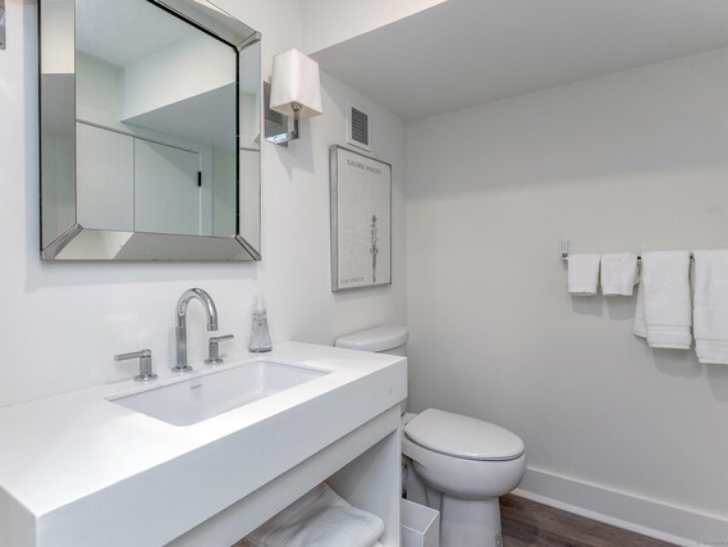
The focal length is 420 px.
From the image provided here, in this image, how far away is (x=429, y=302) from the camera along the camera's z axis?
2.36m

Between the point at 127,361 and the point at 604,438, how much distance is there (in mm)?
1937

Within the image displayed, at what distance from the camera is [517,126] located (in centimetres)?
208

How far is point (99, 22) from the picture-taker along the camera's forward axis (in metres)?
1.03

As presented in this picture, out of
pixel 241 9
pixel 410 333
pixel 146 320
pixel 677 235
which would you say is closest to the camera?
pixel 146 320

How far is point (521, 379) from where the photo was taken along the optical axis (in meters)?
2.08

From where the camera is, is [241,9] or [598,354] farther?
[598,354]

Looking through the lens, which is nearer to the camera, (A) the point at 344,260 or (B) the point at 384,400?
(B) the point at 384,400

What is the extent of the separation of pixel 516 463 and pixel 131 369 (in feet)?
4.27

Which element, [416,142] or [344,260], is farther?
[416,142]

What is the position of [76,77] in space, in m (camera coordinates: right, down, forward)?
(-0.69, -0.47, 0.98)

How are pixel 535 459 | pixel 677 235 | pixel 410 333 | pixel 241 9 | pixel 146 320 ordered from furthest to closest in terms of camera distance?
1. pixel 410 333
2. pixel 535 459
3. pixel 677 235
4. pixel 241 9
5. pixel 146 320

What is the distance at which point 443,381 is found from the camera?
2303 mm

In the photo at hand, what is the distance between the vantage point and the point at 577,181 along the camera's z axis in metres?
1.94

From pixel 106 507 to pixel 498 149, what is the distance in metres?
2.10

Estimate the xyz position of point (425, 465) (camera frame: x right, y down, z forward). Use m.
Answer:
(0.23, 0.72, 1.58)

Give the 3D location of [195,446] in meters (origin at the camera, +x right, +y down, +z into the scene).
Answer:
(-0.27, 0.28, 0.67)

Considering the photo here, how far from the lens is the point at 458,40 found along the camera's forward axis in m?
1.56

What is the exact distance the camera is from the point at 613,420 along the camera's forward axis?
187 centimetres

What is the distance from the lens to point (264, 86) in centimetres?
149

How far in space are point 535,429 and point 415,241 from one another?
1.14 m

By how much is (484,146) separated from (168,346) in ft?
5.79

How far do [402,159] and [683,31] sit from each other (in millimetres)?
1283
